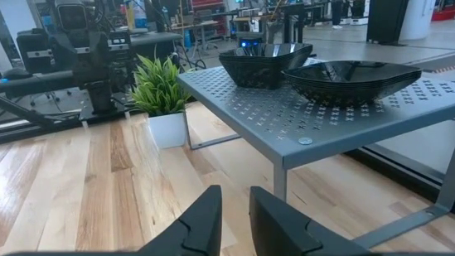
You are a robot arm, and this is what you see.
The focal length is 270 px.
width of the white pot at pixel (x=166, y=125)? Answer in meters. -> Something like 0.062 m.
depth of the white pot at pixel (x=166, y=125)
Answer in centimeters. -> The camera is 48.7 cm from the white pot at pixel (x=166, y=125).
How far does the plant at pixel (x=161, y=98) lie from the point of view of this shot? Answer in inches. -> It's about 18.6 in away.
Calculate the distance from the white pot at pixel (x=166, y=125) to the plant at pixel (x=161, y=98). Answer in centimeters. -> 4.9 cm
